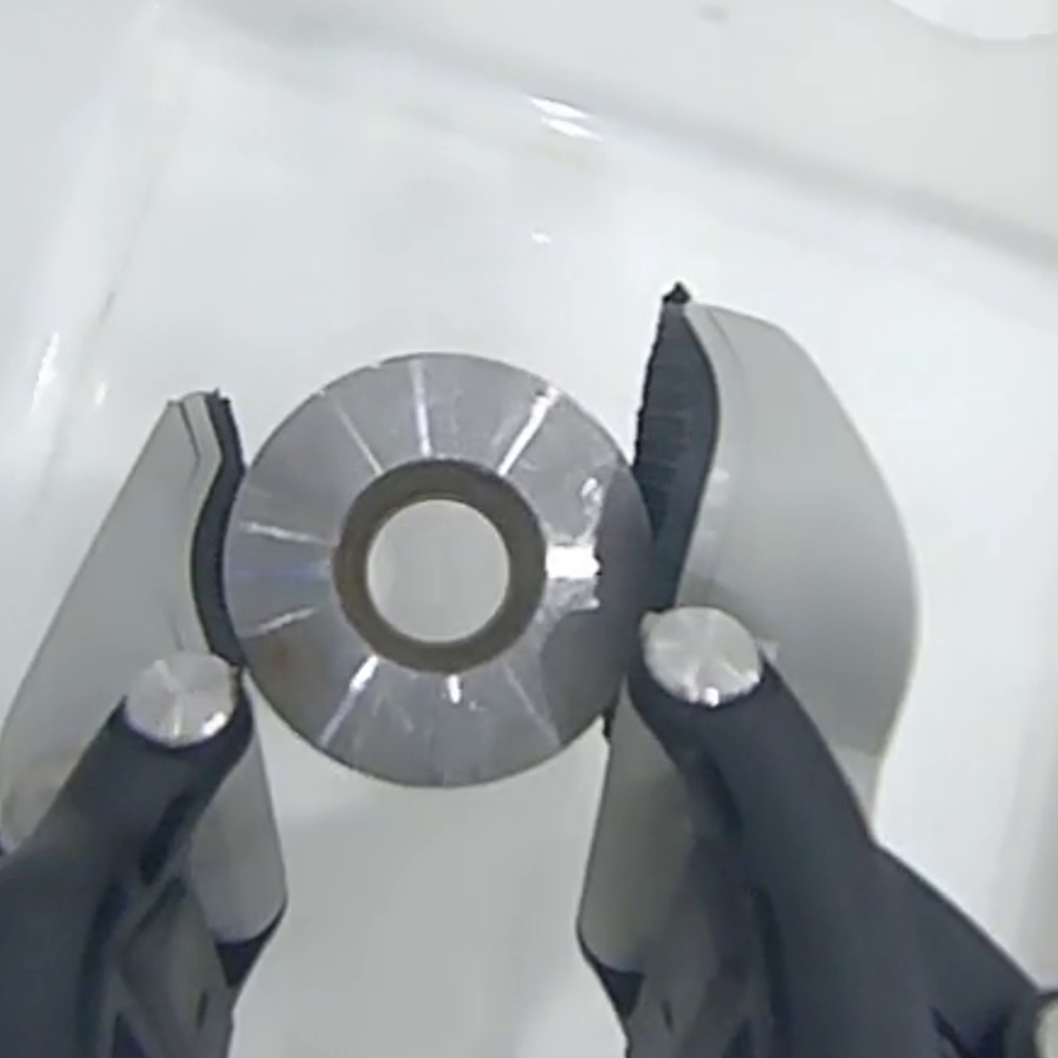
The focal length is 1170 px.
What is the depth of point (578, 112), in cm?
18.0
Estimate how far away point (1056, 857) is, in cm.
17.6
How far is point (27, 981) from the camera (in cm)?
6.8
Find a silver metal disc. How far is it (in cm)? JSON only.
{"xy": [433, 552], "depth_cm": 10.8}
